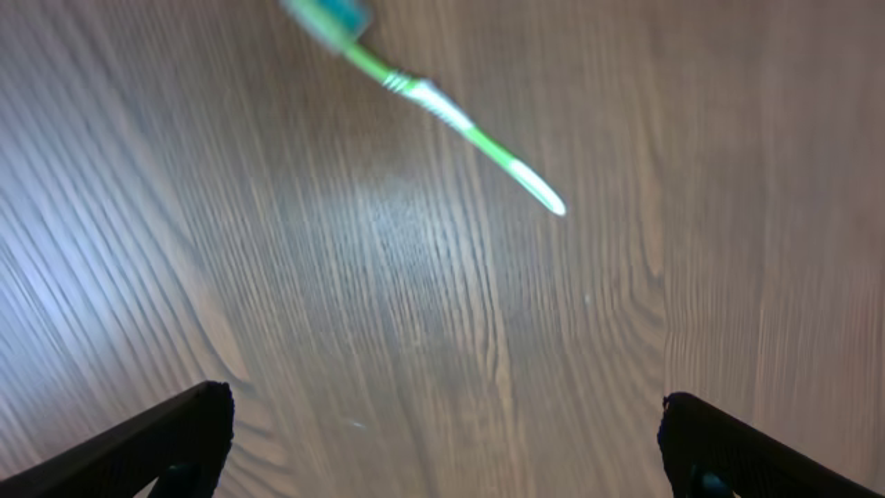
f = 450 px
Prompt: From this vantage point, how far off is the green toothbrush at (333, 20)?
Response: roughly 21.9 cm

Prompt: Does reaching the green toothbrush at (333, 20) mean moving the hand left or right?
Response: left

Prompt: The green toothbrush at (333, 20): how far above or below the gripper axis, as the wrist camera sees it?
Response: up: 7.7 cm

